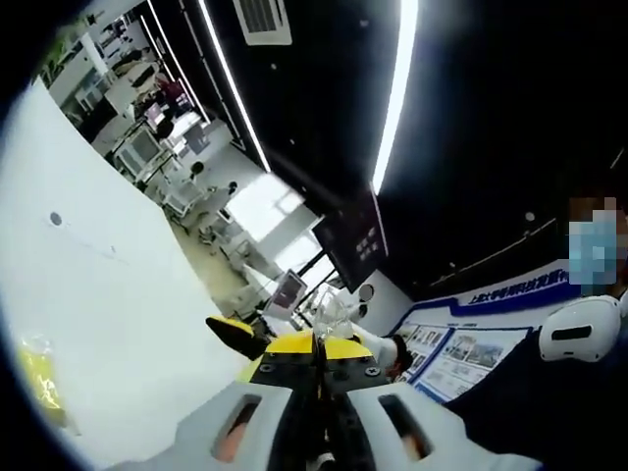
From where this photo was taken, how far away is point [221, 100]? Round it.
14 feet
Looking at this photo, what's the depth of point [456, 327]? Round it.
6 feet
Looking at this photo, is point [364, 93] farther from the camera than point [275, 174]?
nope
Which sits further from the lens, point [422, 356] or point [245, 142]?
point [245, 142]
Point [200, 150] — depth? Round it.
10 feet
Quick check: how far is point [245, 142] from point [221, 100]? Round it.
5 feet
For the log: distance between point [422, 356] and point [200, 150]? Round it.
15 feet
